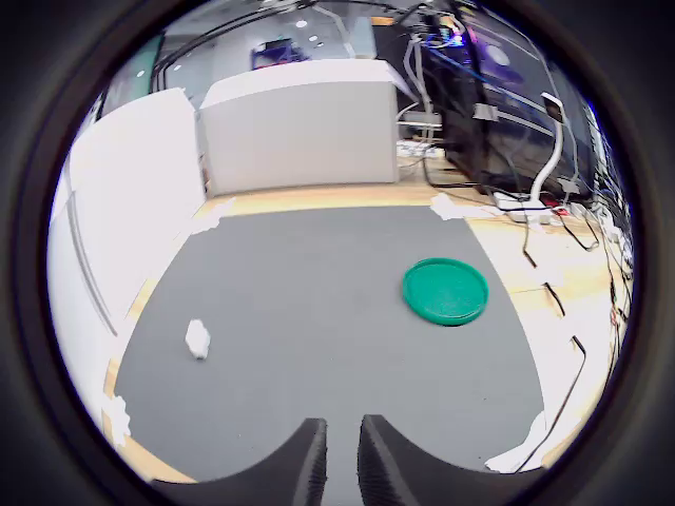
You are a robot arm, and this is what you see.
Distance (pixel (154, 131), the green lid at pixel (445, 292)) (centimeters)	44.1
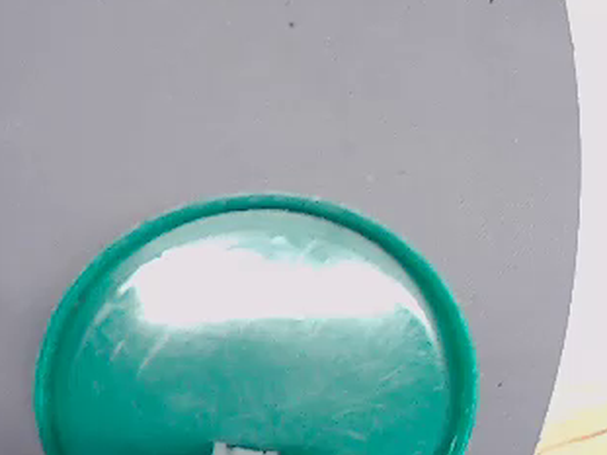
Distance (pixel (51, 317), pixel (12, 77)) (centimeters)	5.2
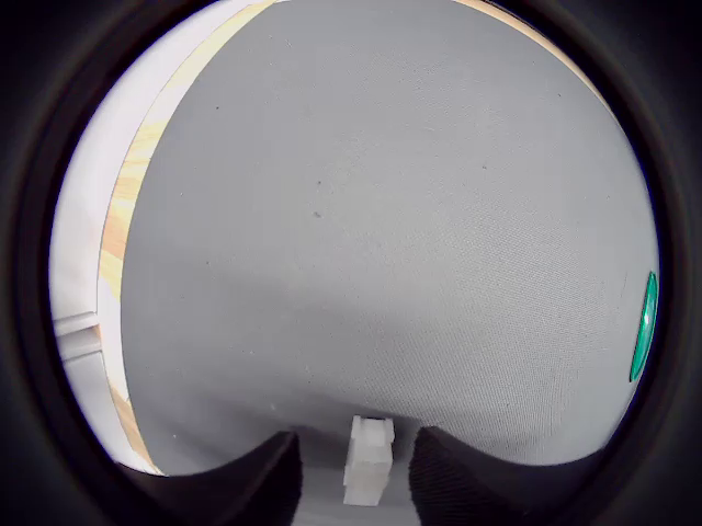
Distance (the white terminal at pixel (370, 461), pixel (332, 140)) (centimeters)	8.9
